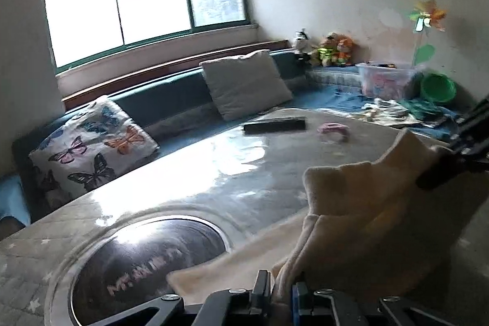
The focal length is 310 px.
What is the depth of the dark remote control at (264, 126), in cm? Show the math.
True size ≈ 16.0 cm
Opposite edges: (242, 128), (305, 123)
Size in pixels = √((305 − 242)² + (128 − 123)²) = 63 px
Depth = focal length × true size ÷ size in pixels = 310 × 16.0 ÷ 63 = 78.7 cm
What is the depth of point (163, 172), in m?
0.614
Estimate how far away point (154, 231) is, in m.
0.442
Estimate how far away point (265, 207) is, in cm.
45.2
